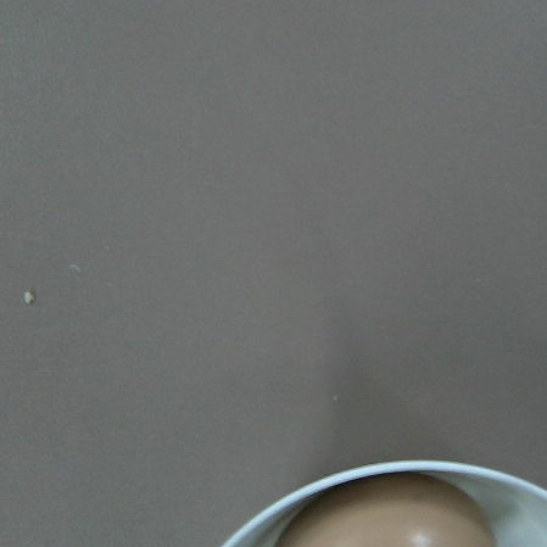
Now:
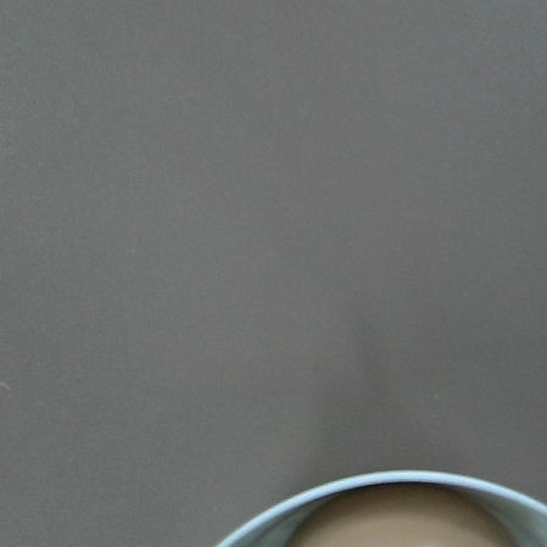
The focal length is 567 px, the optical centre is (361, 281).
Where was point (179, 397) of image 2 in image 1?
[237, 278]
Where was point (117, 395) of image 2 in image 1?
[180, 276]
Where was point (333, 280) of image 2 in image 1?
[379, 173]
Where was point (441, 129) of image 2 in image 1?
[480, 34]
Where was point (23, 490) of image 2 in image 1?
[94, 361]
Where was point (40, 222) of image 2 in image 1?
[107, 117]
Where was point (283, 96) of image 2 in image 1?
[332, 3]
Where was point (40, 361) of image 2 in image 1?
[108, 244]
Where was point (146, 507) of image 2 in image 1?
[207, 377]
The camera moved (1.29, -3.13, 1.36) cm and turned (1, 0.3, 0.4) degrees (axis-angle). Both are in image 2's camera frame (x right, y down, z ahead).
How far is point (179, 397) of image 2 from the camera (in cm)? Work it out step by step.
In image 1: (237, 278)
Lens distortion: small
Without the rotation = (237, 278) rotated by (-1, -0.3, -0.4) degrees = (234, 289)
Parallax in y = 289 - 397 = -108 px
Pixels from centre = 289 - 281 = 8 px
Depth = (focal length × move down - pixels from centre × move ahead) / parallax = (567 × (-3.13) - 8 × 1.36) / (-108) = (-1774.71 - 10.88) / (-108) = -1785.59 / (-108) = 16.5 cm
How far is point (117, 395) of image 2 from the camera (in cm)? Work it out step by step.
In image 1: (180, 276)
Lens distortion: small
Without the rotation = (180, 276) rotated by (-1, -0.3, -0.4) degrees = (177, 287)
Parallax in y = 287 - 395 = -108 px
Pixels from centre = 287 - 281 = 6 px
Depth = (focal length × move down - pixels from centre × move ahead) / parallax = (567 × (-3.13) - 6 × 1.36) / (-108) = (-1774.71 - 8.16) / (-108) = -1782.87 / (-108) = 16.5 cm
